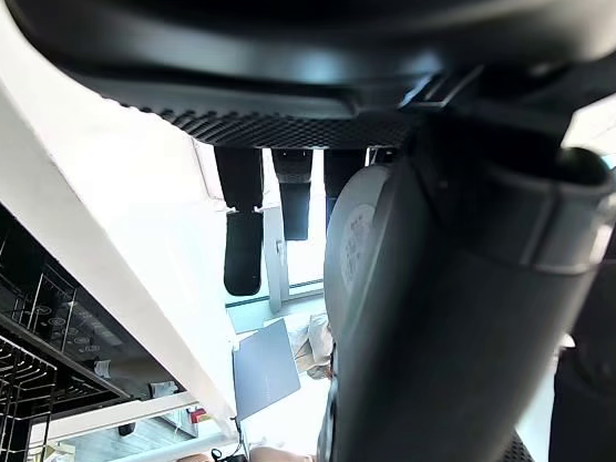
**Question:** I'm wondering how far the surface at x=305, y=151 is from the surface at x=367, y=423.
**Answer:** Straight-line distance, the surface at x=367, y=423 to the surface at x=305, y=151: 9.2 cm.

**Question:** Is the surface at x=93, y=382 in front of the surface at x=305, y=151, as seen from the camera?
**Answer:** No

**Question:** camera to the surface at x=419, y=383 distance pls
**Answer:** The depth of the surface at x=419, y=383 is 5.2 cm.

**Question:** Depth of the surface at x=594, y=74 from the viewer?
**Answer:** Looking through the camera, the surface at x=594, y=74 is about 4.6 cm away.

**Question:** How long would a straight line from the surface at x=54, y=53 to the surface at x=594, y=74 be?
**Answer:** Taking depth into account, the surface at x=54, y=53 and the surface at x=594, y=74 are 7.8 cm apart.

**Question:** What's the range from the camera to the surface at x=129, y=352?
**Answer:** Measured from the camera, the surface at x=129, y=352 is 47.8 cm away.

